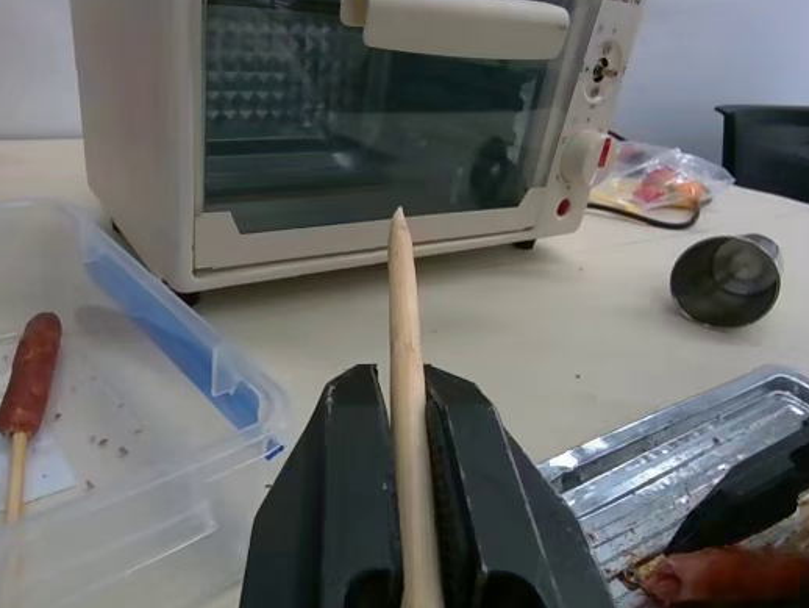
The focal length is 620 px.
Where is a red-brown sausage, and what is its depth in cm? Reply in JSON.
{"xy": [25, 400], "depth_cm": 24.2}
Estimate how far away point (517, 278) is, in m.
0.464
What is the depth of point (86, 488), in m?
0.230
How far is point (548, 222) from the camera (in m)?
0.468
